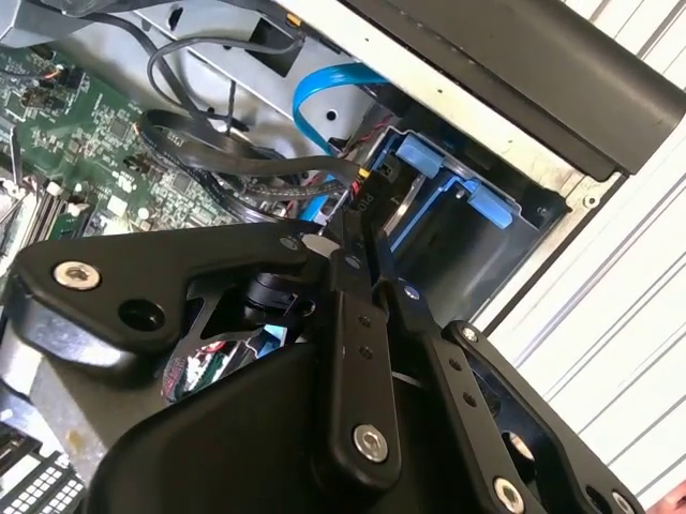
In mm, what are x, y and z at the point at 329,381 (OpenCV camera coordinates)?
(-2, 22, 75)

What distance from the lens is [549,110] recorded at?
0.427 ft

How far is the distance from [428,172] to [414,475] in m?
0.105

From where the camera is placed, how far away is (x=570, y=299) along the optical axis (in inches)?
12.59

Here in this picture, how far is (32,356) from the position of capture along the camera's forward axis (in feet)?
0.218

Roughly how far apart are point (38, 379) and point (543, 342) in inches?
13.42

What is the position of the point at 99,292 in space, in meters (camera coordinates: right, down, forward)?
(-0.040, 0.006, 0.070)

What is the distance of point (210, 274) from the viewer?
3.54 inches

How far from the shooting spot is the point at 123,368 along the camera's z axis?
0.219 feet

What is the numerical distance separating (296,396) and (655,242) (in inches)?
12.72

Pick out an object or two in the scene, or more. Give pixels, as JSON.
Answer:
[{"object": "small black wire connector", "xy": [363, 205]}, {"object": "blue flat cable", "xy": [330, 77]}]

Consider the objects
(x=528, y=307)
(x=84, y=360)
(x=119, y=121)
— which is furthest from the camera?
(x=528, y=307)

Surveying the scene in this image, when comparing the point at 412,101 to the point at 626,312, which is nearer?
the point at 412,101

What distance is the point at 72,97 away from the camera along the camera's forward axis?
304 millimetres

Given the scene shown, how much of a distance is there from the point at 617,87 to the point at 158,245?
139 millimetres

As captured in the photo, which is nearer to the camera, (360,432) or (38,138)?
(360,432)

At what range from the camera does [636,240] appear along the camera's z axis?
0.986 feet

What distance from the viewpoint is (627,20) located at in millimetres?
263
